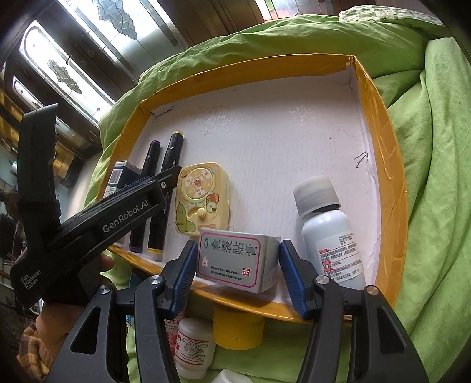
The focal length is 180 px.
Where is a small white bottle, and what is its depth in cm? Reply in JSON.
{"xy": [193, 347], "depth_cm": 10.4}
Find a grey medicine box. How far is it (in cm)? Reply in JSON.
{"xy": [232, 260], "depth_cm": 9.9}
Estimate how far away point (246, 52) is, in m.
0.180
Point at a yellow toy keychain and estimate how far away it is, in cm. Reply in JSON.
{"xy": [202, 200], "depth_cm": 14.4}
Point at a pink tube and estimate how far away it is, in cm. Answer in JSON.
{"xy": [172, 327], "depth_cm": 12.4}
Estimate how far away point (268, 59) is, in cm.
15.2
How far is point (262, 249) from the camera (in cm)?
9.4
